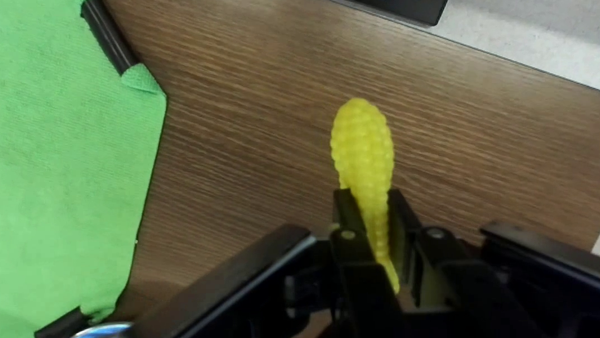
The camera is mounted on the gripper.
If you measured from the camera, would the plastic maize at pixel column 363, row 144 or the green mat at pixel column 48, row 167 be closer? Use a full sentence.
Comparing the plastic maize at pixel column 363, row 144 and the green mat at pixel column 48, row 167, the smaller distance from the camera belongs to the plastic maize.
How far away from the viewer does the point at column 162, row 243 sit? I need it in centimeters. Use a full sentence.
Relative to the camera, the point at column 162, row 243 sits at a depth of 30.3 cm.
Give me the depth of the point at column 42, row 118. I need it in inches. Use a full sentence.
The point at column 42, row 118 is at a depth of 11.4 in.
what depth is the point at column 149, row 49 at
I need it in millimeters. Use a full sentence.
The depth of the point at column 149, row 49 is 277 mm.
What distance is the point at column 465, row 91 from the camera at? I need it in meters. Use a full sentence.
The camera is separated from the point at column 465, row 91 by 0.264 m.
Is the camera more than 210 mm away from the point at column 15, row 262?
Yes
